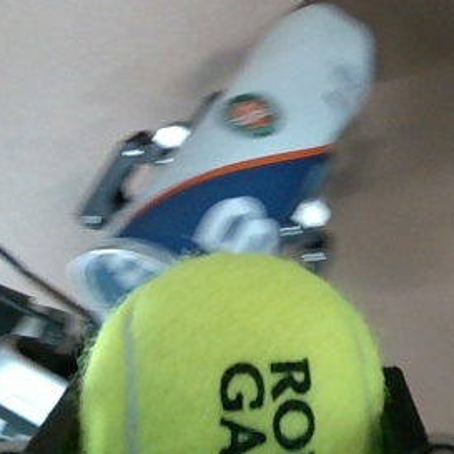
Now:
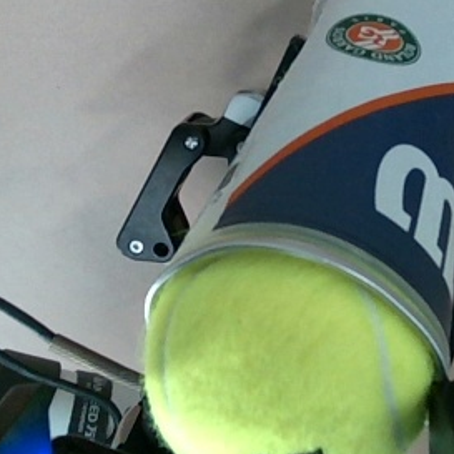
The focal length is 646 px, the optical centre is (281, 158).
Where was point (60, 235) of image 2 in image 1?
[52, 194]
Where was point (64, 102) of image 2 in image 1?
[66, 91]
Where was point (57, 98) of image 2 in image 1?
[61, 88]
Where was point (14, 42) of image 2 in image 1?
[32, 41]
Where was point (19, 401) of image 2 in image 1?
on the gripper
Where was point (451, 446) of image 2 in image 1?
on the gripper
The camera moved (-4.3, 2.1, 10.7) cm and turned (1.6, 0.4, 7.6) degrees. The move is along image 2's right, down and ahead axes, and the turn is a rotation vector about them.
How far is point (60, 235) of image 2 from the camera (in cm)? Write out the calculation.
Same point in image 1: (52, 194)
Lens distortion: small
Corrected for the turn = (52, 194) rotated by (-1.6, -0.4, -7.6) degrees = (54, 243)
Parallax in y = 243 - 235 = 8 px, too small to triangulate
Depth by eye ≈ 54.5 cm
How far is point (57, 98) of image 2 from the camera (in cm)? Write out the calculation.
Same point in image 1: (61, 88)
Lens distortion: small
Corrected for the turn = (61, 88) rotated by (-1.6, -0.4, -7.6) degrees = (50, 136)
Parallax in y = 136 - 98 = 38 px
Pixels from centre = 136 - 158 = -22 px
Depth = (focal length × move down - pixels from centre × move ahead) / parallax = (646 × 2.1 - (-22) × 10.7) / 38 = (1356.6 - (-235.4)) / 38 = 1592 / 38 = 41.9 cm
